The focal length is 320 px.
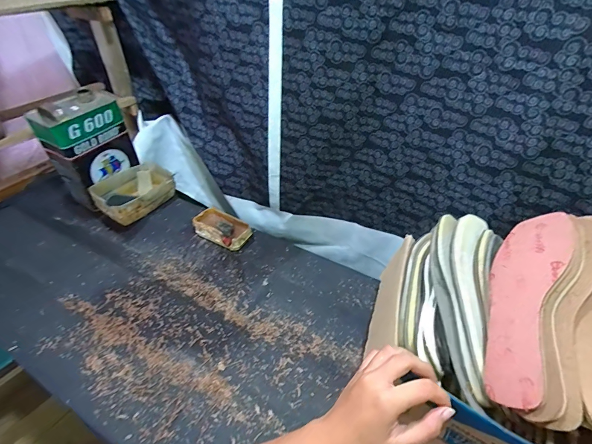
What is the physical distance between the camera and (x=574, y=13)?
463mm

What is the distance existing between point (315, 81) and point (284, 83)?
7.5 centimetres

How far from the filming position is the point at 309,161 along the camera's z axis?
79.9 cm

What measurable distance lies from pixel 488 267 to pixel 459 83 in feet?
1.17

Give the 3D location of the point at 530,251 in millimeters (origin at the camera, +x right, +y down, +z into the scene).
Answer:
(292, 37, 398)

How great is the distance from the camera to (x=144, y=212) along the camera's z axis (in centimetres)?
81.1

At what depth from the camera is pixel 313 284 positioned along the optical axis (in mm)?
669

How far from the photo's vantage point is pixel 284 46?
0.67 m

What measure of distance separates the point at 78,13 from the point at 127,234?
68.6 cm

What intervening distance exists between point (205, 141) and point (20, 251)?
526mm

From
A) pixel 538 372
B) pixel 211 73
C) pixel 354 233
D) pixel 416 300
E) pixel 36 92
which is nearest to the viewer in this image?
pixel 538 372

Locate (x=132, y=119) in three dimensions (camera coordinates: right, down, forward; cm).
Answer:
(-51.4, -32.2, 100.1)

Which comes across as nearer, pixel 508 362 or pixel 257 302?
pixel 508 362

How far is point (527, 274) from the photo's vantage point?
38.3cm

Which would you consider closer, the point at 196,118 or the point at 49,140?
the point at 49,140

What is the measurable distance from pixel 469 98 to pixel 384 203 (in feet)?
0.98

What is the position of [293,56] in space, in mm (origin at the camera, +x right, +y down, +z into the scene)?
(-5, -350, 674)

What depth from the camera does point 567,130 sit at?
53.5 centimetres

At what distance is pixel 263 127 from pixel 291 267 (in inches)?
13.84

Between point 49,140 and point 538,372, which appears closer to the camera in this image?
point 538,372

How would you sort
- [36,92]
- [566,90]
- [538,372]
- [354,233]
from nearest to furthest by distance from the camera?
1. [538,372]
2. [566,90]
3. [354,233]
4. [36,92]

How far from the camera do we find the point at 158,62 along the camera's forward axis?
34.69 inches

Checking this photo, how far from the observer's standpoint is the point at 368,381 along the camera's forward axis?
0.985 feet
